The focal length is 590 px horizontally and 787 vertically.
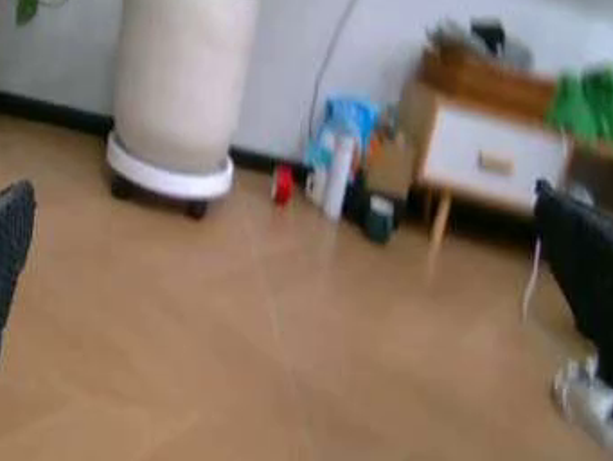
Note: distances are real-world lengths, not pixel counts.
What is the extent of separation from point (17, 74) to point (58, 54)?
15.9cm

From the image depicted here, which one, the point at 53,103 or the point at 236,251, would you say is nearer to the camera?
the point at 236,251

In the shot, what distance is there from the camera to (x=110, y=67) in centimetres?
200.4

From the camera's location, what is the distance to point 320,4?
84.16 inches

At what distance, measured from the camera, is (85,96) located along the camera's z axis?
201.5 cm

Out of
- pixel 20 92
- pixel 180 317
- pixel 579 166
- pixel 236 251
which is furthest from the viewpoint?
pixel 579 166

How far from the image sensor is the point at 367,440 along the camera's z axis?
1162mm

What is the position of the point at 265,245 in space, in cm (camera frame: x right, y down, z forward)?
(-12.7, 3.1, 172.5)

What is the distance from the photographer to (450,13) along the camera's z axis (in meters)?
2.269

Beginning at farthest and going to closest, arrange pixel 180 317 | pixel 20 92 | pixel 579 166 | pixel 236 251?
pixel 579 166
pixel 20 92
pixel 236 251
pixel 180 317

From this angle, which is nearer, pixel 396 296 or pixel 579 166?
pixel 396 296

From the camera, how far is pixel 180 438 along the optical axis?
0.993 metres

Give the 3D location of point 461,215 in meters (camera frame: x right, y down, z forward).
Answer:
(0.620, -0.053, 2.502)

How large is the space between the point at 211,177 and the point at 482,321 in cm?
83.7

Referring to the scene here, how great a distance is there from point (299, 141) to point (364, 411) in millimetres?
1173

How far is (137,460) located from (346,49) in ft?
5.133

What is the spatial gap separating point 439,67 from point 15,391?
5.369 feet

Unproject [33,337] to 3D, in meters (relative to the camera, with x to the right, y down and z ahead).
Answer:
(-0.525, 0.155, 1.063)

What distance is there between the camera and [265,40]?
212.5cm

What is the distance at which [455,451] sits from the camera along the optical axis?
1228 millimetres

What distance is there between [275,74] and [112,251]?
3.167 ft

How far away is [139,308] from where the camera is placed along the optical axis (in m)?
1.253

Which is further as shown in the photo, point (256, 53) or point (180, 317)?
point (256, 53)
